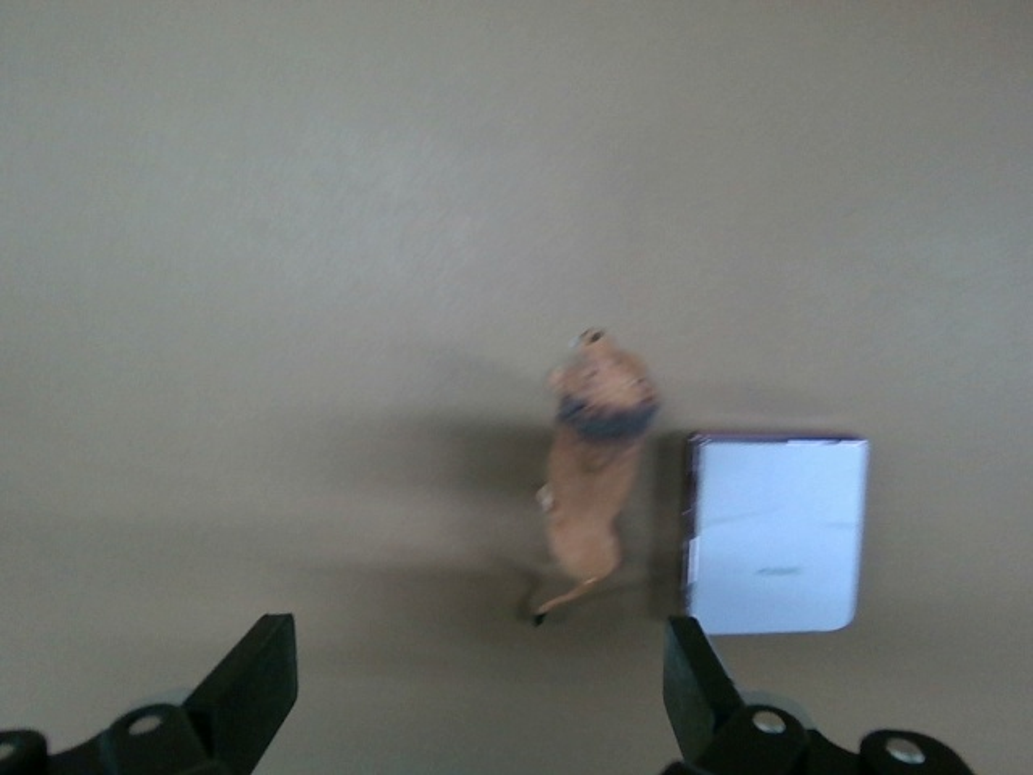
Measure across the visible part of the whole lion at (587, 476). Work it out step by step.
Real size: about 3.3 cm
Endpoints: (546, 471), (635, 482)
Size in pixels = sqrt((635 - 546)^2 + (482 - 471)^2) = 90 px
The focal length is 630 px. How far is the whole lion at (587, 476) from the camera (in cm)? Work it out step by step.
Depth = focal length * real size / size in pixels = 630 * 3.3 / 90 = 23.1 cm
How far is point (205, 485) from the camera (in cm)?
26.3
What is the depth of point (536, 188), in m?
0.258
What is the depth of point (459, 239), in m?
0.259
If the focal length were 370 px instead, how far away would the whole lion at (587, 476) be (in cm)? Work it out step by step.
Depth = focal length * real size / size in pixels = 370 * 3.3 / 90 = 13.6 cm
